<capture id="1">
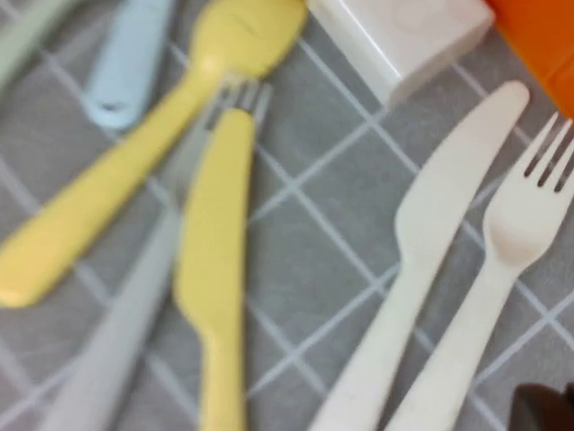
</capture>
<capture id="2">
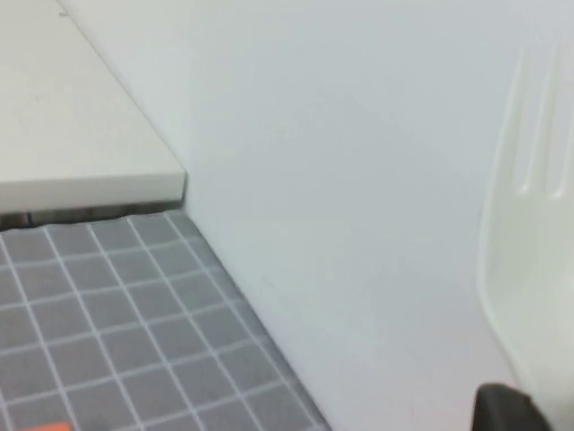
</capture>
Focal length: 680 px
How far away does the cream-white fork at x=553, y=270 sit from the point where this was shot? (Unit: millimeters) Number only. 136
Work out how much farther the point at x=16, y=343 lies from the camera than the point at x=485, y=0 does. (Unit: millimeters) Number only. 148
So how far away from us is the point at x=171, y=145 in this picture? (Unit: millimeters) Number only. 762
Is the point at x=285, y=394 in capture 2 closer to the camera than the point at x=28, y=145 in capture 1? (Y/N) N
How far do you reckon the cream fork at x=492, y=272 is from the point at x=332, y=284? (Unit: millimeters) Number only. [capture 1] 58
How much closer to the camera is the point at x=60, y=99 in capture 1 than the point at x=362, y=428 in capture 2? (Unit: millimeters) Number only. 239
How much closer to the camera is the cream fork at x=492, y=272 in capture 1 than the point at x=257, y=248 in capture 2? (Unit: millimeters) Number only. 369
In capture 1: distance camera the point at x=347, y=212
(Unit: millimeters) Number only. 258
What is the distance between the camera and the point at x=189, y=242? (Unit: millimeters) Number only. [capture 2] 689
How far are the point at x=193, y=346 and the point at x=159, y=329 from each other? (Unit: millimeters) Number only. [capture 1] 14
